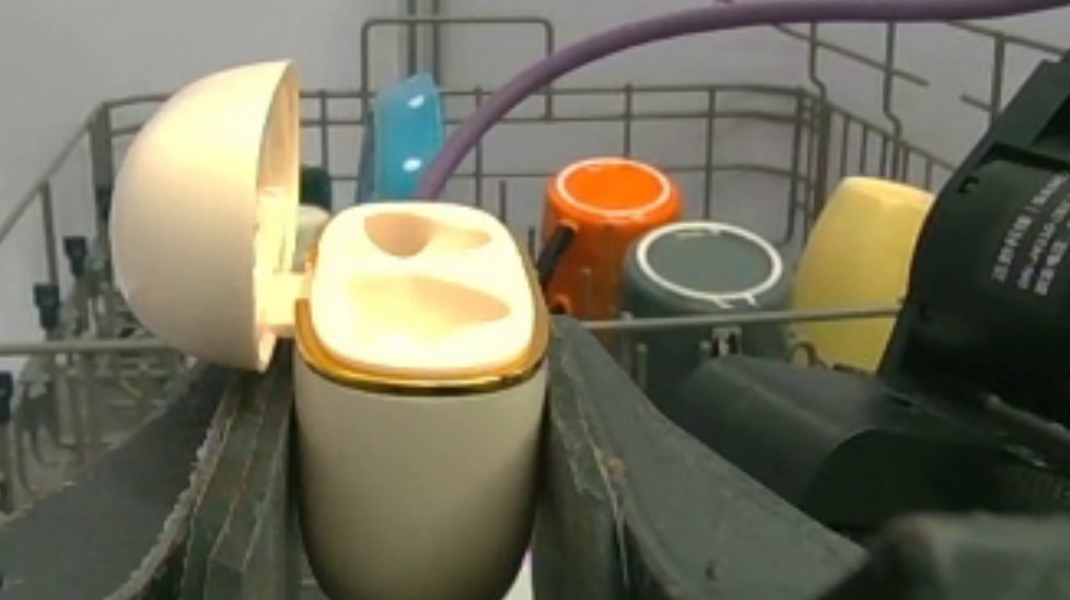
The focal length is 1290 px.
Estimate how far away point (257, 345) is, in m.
0.109
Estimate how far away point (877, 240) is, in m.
0.662
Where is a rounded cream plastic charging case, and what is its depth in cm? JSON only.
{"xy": [411, 309], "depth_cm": 11.1}
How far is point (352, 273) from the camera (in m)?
0.115
